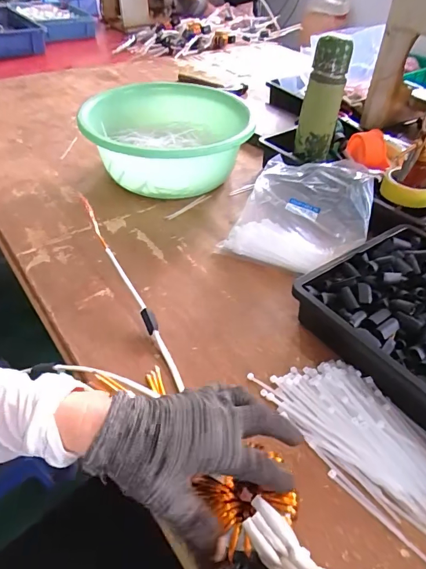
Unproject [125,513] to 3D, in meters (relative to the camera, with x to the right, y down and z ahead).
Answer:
(-0.107, 0.280, 0.509)

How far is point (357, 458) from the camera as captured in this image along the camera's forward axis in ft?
1.320

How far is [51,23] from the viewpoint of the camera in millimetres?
1532

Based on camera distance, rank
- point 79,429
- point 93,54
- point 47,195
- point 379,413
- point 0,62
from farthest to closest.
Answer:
point 93,54 > point 0,62 > point 47,195 > point 379,413 > point 79,429

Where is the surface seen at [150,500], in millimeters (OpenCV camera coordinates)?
(-42, 148, 284)

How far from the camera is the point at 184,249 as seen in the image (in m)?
0.644

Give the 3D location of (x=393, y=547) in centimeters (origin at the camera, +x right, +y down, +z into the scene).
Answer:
(15.7, 22.8, 35.4)

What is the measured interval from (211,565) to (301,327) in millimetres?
288

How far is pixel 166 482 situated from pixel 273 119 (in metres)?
0.887

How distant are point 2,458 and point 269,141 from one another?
695mm

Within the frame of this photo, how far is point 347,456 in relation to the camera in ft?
1.327

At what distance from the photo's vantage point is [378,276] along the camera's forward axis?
0.513 m

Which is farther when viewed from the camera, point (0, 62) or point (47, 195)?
point (0, 62)

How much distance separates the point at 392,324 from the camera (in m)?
0.465

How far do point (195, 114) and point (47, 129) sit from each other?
373 millimetres

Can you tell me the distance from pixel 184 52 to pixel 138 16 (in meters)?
0.333

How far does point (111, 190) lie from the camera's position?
77.2cm

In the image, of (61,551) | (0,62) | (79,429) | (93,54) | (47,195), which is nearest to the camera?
(79,429)

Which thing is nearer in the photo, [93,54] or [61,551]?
[61,551]

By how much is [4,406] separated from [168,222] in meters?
0.440

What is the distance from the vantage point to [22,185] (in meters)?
0.764

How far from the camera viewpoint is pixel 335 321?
46.2 cm

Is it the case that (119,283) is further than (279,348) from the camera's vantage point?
Yes
